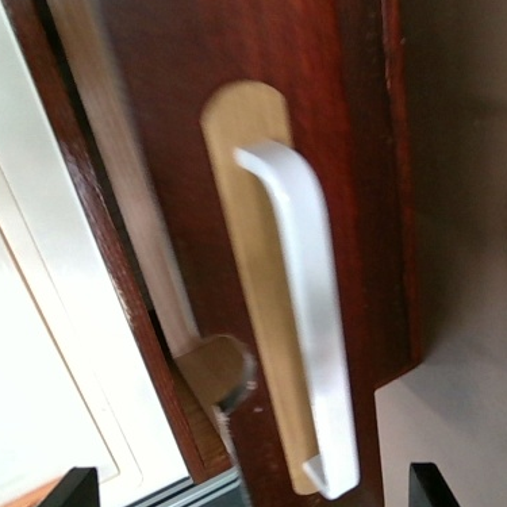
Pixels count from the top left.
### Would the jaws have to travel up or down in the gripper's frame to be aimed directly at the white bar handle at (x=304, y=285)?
up

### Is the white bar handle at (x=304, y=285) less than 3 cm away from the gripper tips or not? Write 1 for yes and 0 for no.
0

